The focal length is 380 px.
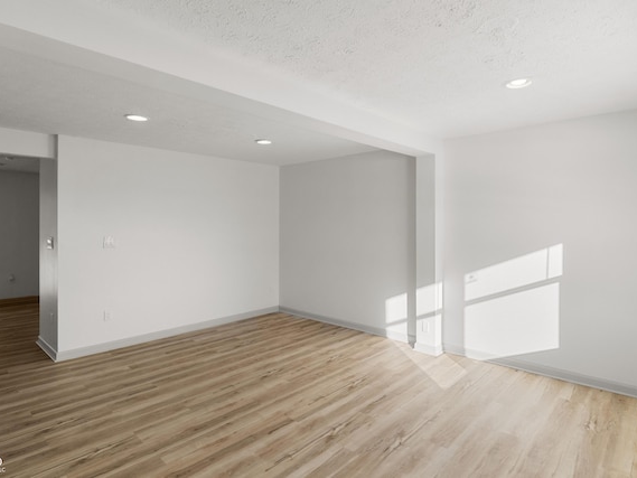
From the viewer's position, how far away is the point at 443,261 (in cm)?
428

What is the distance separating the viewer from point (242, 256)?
5.83 m

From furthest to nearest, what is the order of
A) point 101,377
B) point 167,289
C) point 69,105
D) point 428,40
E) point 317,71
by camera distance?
point 167,289
point 101,377
point 69,105
point 317,71
point 428,40

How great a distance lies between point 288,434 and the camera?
265 centimetres

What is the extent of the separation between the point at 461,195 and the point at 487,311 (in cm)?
128

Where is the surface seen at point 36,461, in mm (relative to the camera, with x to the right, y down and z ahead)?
(-1731, 1370, 2379)

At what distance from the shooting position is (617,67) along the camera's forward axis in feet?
7.50

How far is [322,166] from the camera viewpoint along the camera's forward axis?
5.57 meters

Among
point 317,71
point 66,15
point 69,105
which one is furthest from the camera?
point 69,105

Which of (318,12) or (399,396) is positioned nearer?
(318,12)

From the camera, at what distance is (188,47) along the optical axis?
2.03 metres

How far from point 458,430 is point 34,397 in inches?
135

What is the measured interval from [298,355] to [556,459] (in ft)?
8.45

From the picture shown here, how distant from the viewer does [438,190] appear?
13.8 feet

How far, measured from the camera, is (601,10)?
66.4 inches

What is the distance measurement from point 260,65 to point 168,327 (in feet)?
12.6

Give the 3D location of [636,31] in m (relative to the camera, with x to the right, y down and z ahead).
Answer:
(1.60, -1.04, 1.86)

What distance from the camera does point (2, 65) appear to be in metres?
2.34

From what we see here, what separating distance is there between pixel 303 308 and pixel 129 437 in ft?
11.4

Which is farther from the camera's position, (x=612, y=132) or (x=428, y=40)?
(x=612, y=132)

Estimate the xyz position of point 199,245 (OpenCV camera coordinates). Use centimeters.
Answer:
(-165, 9, 532)

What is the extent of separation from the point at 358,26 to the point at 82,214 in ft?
12.4

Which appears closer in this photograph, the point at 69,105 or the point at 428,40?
the point at 428,40
